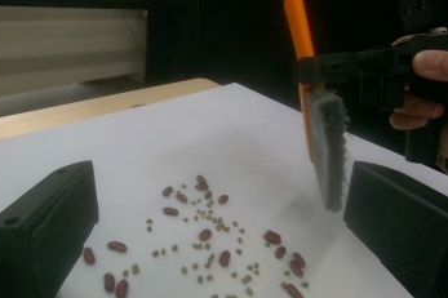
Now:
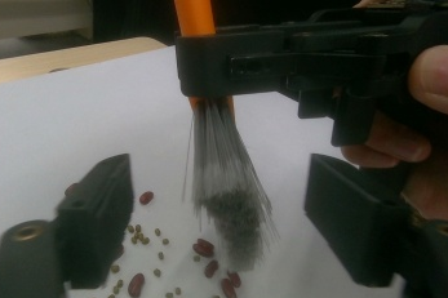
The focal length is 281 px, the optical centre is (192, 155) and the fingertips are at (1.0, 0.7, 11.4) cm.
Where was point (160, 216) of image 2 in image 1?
[236, 212]
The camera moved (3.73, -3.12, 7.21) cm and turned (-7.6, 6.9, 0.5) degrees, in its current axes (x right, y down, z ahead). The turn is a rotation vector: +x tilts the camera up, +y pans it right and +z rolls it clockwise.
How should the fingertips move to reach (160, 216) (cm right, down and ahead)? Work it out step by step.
Same point in image 1: (236, 212)
Lens distortion: small
Corrected for the turn = (236, 212) rotated by (7.6, -6.9, -0.5) degrees = (202, 173)
Disparity in y = 173 - 216 = -43 px
Pixels from centre = 173 - 155 = 18 px
Depth = (focal length × move down - pixels from centre × move ahead) / disparity = (281 × (-3.12) - 18 × 7.21) / (-43) = (-876.72 - 129.78) / (-43) = -1006.5 / (-43) = 23.4 cm
Right of the camera = (x - centre x) × depth / focal length = (160 - 192) × 23.4 / 281 = -2.7 cm
Down from the camera = (y - centre y) × depth / focal length = (216 - 155) × 23.4 / 281 = 5.1 cm
From the fingertips = (right, down, depth) - fingertips = (-2.7, 5.1, 23.4) - (1.0, 0.7, 11.4) = (-3.7, 4.4, 12.0) cm
Between the fingers? no
